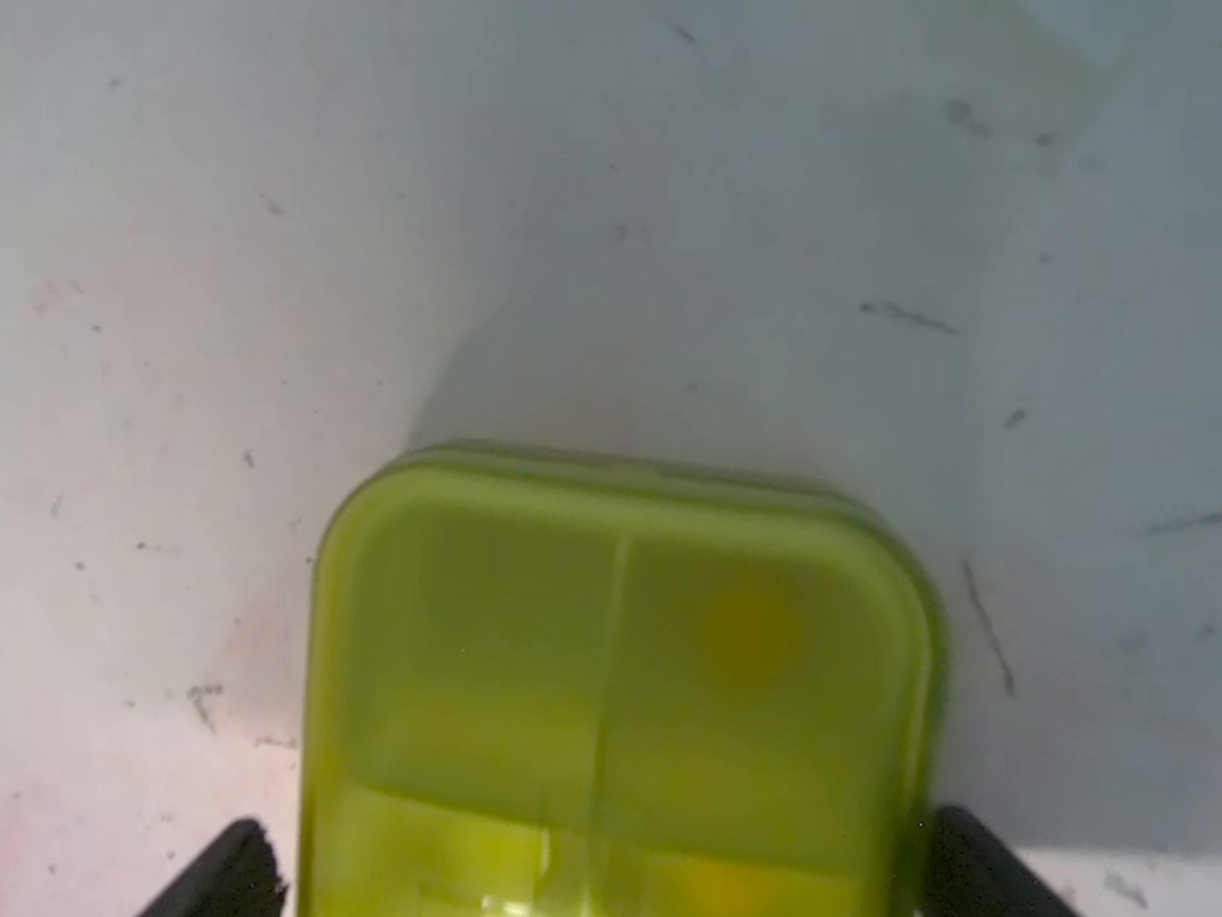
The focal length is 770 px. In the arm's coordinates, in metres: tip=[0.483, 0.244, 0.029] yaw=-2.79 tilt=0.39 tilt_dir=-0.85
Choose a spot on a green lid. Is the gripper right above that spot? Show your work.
Green lid: pixel (541, 835)
Spot straight below the gripper: (579, 842)
Error right in the image ≈ -0.003 m
Error up in the image ≈ 0.006 m
Image right, in the arm's axes = (cos(yaw), sin(yaw)) = (cos(-2.79), sin(-2.79)) = (-0.939, -0.344)
Image up, in the arm's axes = (-sin(yaw), cos(yaw)) = (0.344, -0.939)
Move = error right * image right + error up * image up = -0.003 * (-0.939, -0.344) + 0.006 * (0.344, -0.939) = (0.005, -0.005) m
Goal = tip + move = (0.483, 0.244) + (0.005, -0.005) = (0.488, 0.239) m
Distance to move = sqrt(0.005^2 + (-0.005)^2) = 0.007 m
Lined up (within 0.02 m)? 0.007 < 0.02, so yes
